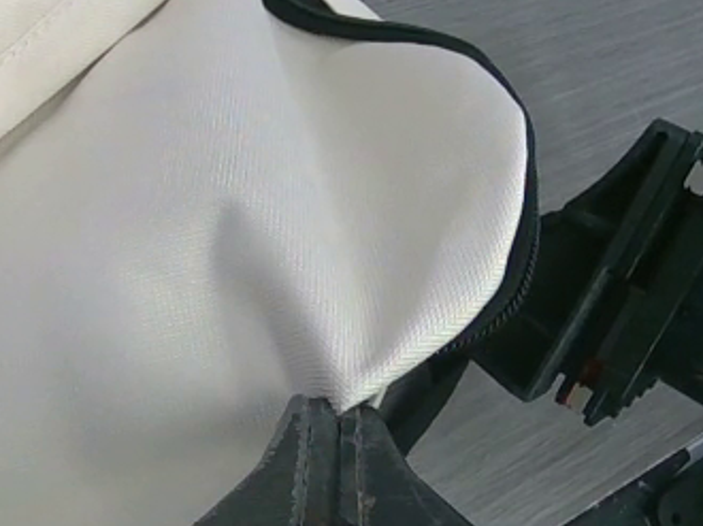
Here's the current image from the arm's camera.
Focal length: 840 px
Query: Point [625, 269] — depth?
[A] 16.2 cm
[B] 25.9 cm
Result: [B] 25.9 cm
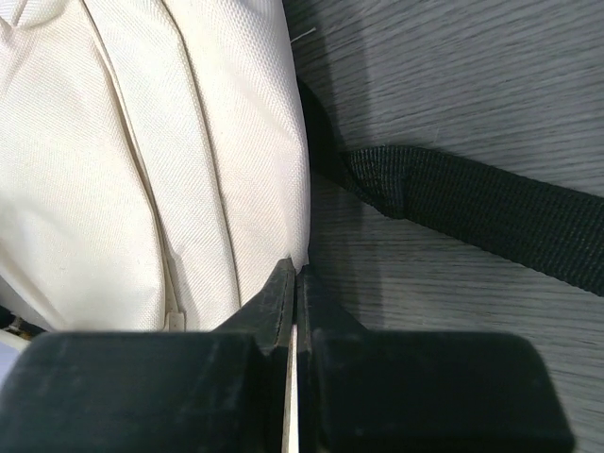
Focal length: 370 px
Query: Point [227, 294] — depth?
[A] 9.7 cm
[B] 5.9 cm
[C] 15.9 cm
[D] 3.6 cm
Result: [C] 15.9 cm
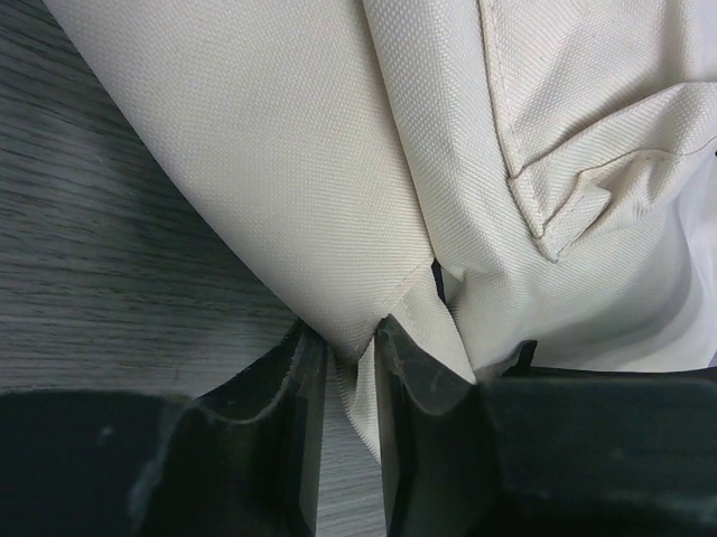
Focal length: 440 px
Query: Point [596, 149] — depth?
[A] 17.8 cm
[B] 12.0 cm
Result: [B] 12.0 cm
